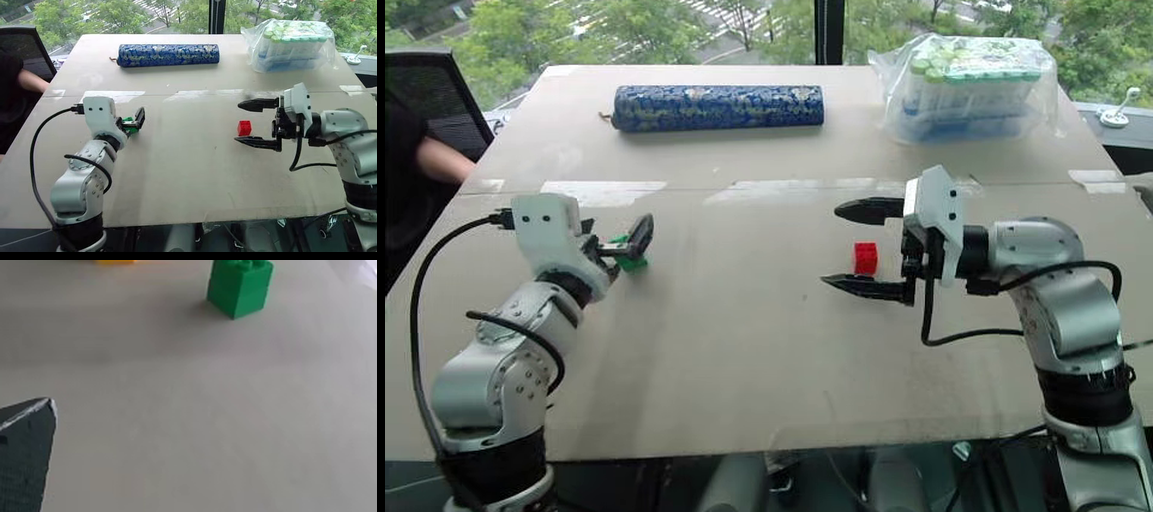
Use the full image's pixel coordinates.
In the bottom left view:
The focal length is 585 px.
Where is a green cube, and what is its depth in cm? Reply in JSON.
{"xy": [241, 281], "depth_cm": 39.1}
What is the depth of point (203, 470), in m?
0.298
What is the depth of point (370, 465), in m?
0.314
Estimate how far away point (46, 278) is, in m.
0.414
